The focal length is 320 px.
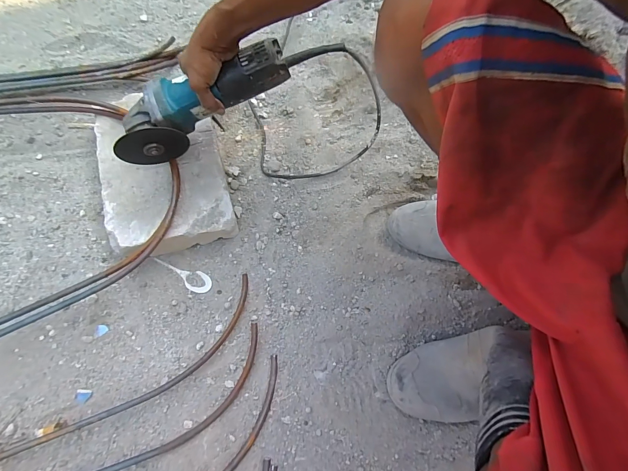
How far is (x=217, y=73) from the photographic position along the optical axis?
0.429m

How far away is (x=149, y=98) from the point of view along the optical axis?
17.79 inches

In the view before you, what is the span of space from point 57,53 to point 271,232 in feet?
1.947

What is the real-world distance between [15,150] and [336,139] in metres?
0.578

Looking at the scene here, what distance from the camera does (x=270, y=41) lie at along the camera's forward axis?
44.2 centimetres

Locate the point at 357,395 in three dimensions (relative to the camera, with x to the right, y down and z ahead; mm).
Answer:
(64, 237, 477)

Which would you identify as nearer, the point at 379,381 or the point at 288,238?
the point at 379,381

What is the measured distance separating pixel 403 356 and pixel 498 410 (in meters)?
0.189

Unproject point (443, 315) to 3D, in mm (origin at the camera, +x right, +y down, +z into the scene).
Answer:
(199, 123, 496)

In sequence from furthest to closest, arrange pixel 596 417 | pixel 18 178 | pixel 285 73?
pixel 18 178
pixel 285 73
pixel 596 417

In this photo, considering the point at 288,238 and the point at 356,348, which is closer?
the point at 356,348

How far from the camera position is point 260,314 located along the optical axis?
54.1 cm

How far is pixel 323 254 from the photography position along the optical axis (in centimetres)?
57.6

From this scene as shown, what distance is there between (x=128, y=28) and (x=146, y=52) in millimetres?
80

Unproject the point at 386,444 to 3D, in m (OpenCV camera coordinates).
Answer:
(0.101, 0.292, 0.450)

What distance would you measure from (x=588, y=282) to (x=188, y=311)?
526mm

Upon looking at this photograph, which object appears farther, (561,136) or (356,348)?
(356,348)

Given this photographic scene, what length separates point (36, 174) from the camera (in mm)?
565

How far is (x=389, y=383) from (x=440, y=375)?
0.072m

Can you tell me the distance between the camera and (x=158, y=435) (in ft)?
1.495

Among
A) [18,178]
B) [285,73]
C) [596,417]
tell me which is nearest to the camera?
[596,417]

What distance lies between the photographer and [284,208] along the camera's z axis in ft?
1.973

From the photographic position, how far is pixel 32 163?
570 mm
